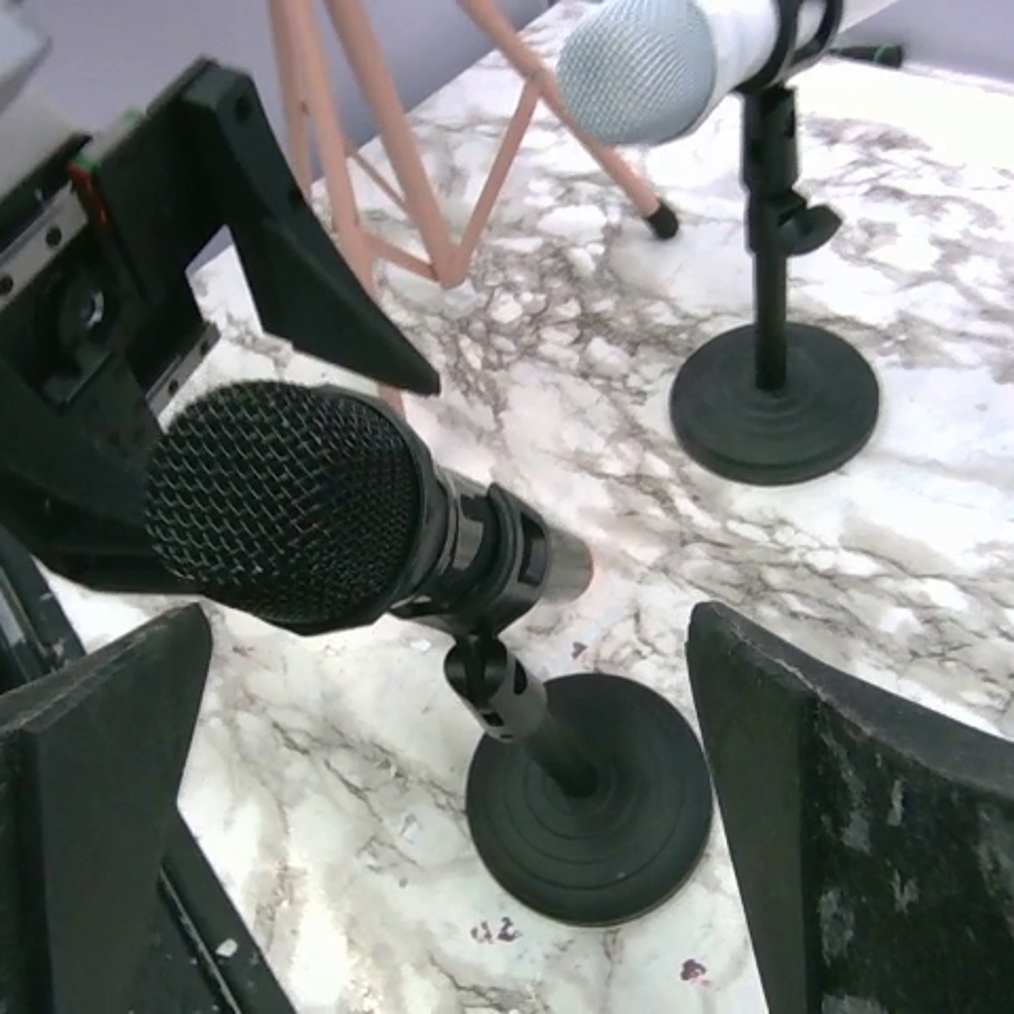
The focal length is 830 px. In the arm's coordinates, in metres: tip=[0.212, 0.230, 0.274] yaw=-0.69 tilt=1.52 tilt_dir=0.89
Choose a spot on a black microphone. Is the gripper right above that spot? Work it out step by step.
Black microphone: pixel (296, 501)
Where the gripper would land: (635, 915)
Error right in the image: about -0.022 m
Error up in the image: about 0.018 m
Image right, in the arm's axes = (cos(yaw), sin(yaw)) = (cos(-0.69), sin(-0.69)) = (0.771, -0.637)
Image up, in the arm's axes = (-sin(yaw), cos(yaw)) = (0.637, 0.771)
Move = error right * image right + error up * image up = -0.022 * (0.771, -0.637) + 0.018 * (0.637, 0.771) = (-0.005, 0.028) m
Goal = tip + move = (0.212, 0.230) + (-0.005, 0.028) = (0.207, 0.258) m
Length of the move = sqrt((-0.005)^2 + 0.028^2) = 0.028 m
Lined up (within 0.02 m)? 0.028 >= 0.02, so no
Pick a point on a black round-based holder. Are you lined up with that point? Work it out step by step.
Black round-based holder: pixel (776, 402)
Where the gripper would land: (635, 915)
Error right in the image: about 0.109 m
Error up in the image: about 0.246 m
Image right, in the arm's axes = (cos(yaw), sin(yaw)) = (cos(-0.69), sin(-0.69)) = (0.771, -0.637)
Image up, in the arm's axes = (-sin(yaw), cos(yaw)) = (0.637, 0.771)
Move = error right * image right + error up * image up = 0.109 * (0.771, -0.637) + 0.246 * (0.637, 0.771) = (0.241, 0.120) m
Goal = tip + move = (0.212, 0.230) + (0.241, 0.120) = (0.453, 0.350) m
Length of the move = sqrt(0.241^2 + 0.120^2) = 0.269 m
Lined up (within 0.02 m)? 0.269 >= 0.02, so no
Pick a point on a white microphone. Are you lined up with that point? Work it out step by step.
White microphone: pixel (645, 64)
Where the gripper would land: (635, 915)
Error right in the image: about 0.059 m
Error up in the image: about 0.176 m
Image right, in the arm's axes = (cos(yaw), sin(yaw)) = (cos(-0.69), sin(-0.69)) = (0.771, -0.637)
Image up, in the arm's axes = (-sin(yaw), cos(yaw)) = (0.637, 0.771)
Move = error right * image right + error up * image up = 0.059 * (0.771, -0.637) + 0.176 * (0.637, 0.771) = (0.158, 0.098) m
Goal = tip + move = (0.212, 0.230) + (0.158, 0.098) = (0.370, 0.328) m
Length of the move = sqrt(0.158^2 + 0.098^2) = 0.186 m
Lined up (within 0.02 m)? 0.186 >= 0.02, so no
